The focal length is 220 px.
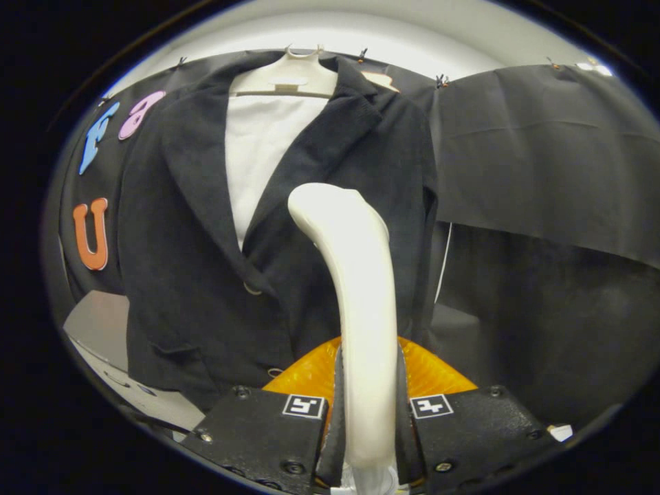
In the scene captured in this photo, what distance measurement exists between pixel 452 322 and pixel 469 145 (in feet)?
2.593

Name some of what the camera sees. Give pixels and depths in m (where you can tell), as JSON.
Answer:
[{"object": "steamer", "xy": [356, 288], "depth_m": 0.113}, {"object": "pale hanger", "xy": [287, 75]}, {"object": "white shirt", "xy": [260, 151], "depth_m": 0.193}, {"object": "small square black-and-white tag", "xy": [303, 405], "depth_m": 0.060}, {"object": "jacket", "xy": [201, 227], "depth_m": 0.173}]

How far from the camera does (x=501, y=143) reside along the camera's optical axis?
0.429m

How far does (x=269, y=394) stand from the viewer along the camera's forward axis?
0.066 metres

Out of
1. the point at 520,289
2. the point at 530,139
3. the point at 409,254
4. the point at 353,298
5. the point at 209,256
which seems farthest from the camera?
the point at 520,289

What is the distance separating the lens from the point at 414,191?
227 millimetres

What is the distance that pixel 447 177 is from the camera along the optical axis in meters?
0.674

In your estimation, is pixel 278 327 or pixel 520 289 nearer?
pixel 278 327

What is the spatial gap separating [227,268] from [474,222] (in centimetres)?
67.0

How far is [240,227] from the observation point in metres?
0.189

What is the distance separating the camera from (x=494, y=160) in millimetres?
470

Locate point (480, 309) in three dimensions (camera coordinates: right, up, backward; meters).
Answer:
(0.530, -0.259, -0.630)

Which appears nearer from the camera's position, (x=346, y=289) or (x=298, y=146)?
(x=346, y=289)

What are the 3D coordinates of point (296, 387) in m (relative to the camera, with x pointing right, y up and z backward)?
(-0.019, -0.072, -0.081)

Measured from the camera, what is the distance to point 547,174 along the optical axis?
30.6 cm

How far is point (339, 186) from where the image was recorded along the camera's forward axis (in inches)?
8.04

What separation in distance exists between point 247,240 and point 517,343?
0.807m

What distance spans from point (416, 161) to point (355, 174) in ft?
0.269
